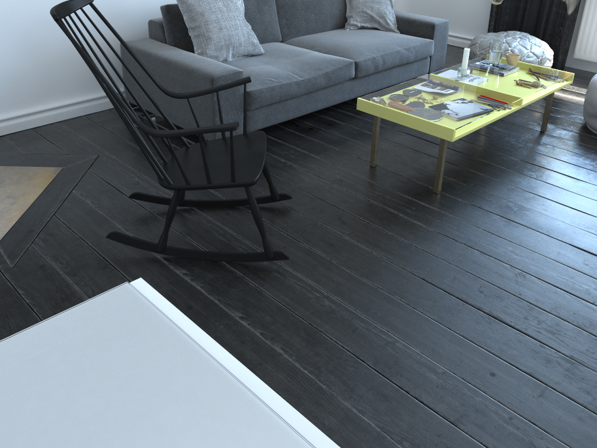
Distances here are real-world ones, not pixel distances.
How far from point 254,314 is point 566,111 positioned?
3.07 m

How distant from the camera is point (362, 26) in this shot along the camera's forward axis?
4592 millimetres

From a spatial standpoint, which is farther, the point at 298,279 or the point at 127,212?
the point at 127,212

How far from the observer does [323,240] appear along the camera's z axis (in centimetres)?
259

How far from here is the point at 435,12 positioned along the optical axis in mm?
5718

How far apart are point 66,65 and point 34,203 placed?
1.24 metres

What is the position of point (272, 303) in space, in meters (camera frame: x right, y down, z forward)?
(-0.10, 0.30, 2.22)

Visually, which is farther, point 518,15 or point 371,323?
point 518,15

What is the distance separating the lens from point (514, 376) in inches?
76.1

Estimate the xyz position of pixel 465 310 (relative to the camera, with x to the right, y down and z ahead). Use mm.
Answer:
(625, 322, 2205)

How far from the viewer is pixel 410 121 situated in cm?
286

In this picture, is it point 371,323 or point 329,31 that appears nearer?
point 371,323

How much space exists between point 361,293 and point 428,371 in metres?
0.43

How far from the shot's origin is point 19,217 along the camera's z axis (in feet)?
8.87

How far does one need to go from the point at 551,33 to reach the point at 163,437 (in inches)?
314

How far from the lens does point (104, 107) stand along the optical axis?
3.91m

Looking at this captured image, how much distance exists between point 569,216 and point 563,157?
0.74m

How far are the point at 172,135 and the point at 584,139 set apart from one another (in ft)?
9.09

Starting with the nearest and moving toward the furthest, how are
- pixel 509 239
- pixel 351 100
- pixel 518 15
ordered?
pixel 509 239, pixel 351 100, pixel 518 15

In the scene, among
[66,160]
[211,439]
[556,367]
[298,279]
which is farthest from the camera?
[211,439]

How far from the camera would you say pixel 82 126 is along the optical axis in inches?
145

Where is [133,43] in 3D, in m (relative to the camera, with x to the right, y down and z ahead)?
(-1.07, -1.16, 3.62)

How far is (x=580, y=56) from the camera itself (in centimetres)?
491
